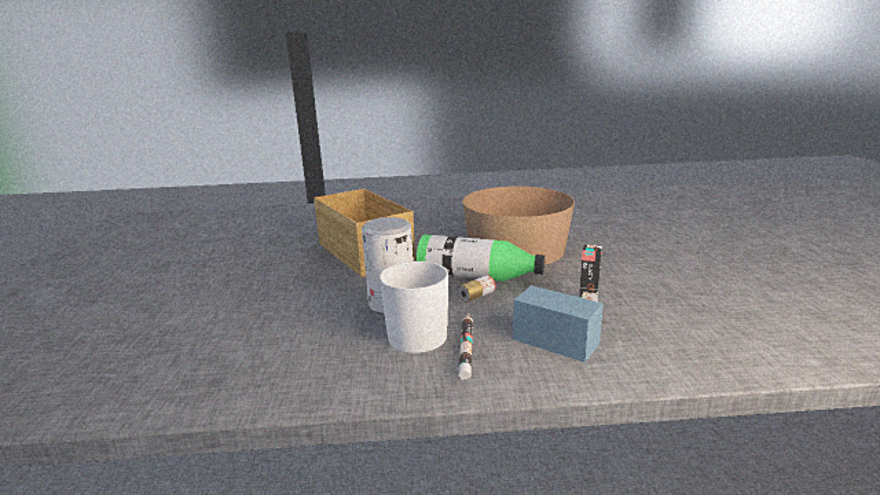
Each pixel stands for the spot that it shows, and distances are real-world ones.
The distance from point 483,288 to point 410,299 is 177 mm.
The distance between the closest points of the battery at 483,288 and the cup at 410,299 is 70 mm.
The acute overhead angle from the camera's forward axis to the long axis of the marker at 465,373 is 5 deg.
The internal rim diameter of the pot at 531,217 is 187 mm.
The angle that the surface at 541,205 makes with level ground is 82 deg.
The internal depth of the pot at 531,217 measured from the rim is 87 mm.
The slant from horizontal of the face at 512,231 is 83 deg.
